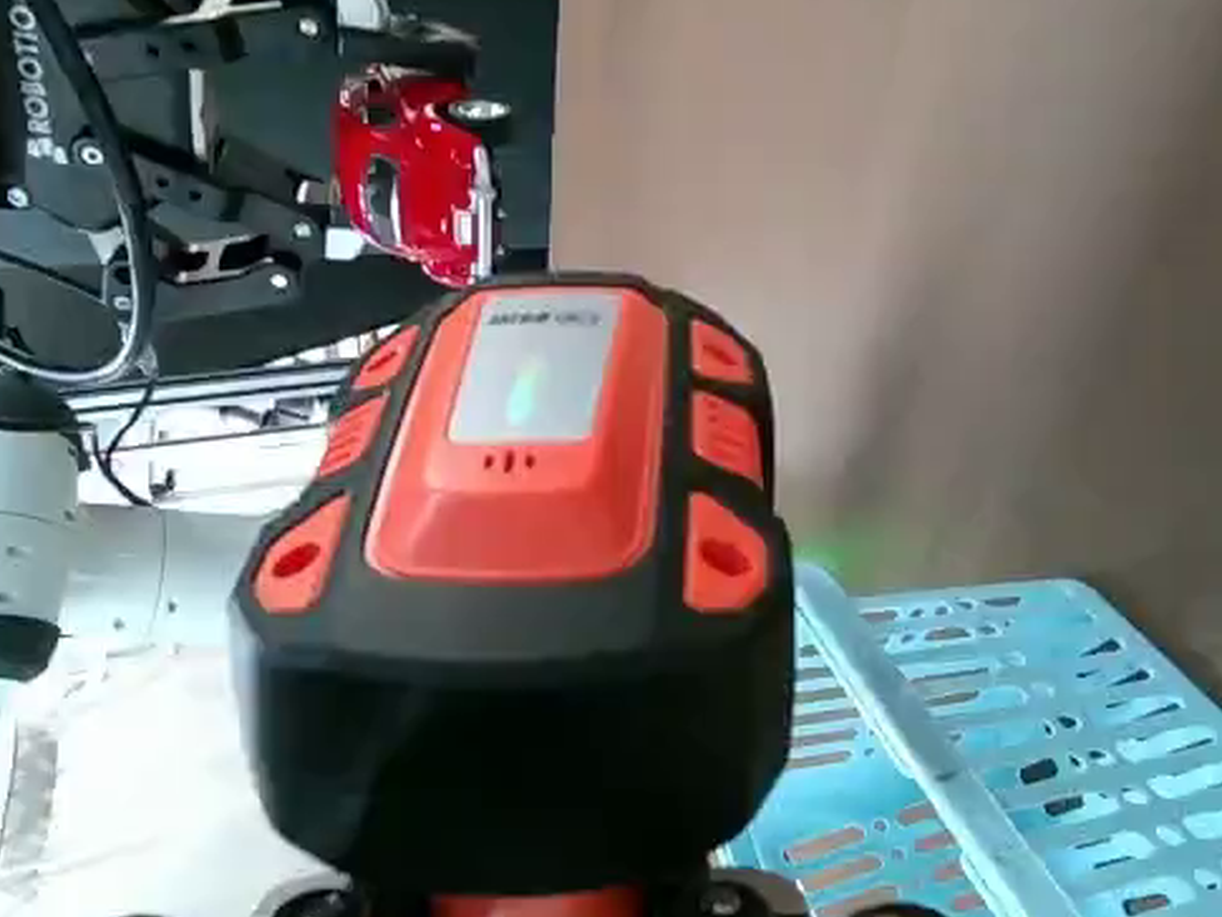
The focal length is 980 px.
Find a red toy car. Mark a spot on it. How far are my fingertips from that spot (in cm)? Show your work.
Where the fingertips would meet: at (552, 812), depth ~ 15.6 cm
Red toy car: at (414, 137), depth ~ 22.0 cm
Forward = object depth - fingertip depth = 22.0 - 15.6 = 6.4 cm
Right of the fingertips ~ -3.5 cm
Down from the fingertips ~ -13.0 cm
Straight-line distance = sqrt(forward**2 + right**2 + down**2) = sqrt(6.4**2 + (-3.5)**2 + (-13.0)**2) = 14.9 cm
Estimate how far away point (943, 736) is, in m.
0.398
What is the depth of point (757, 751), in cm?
10.7
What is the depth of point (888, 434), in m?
0.684
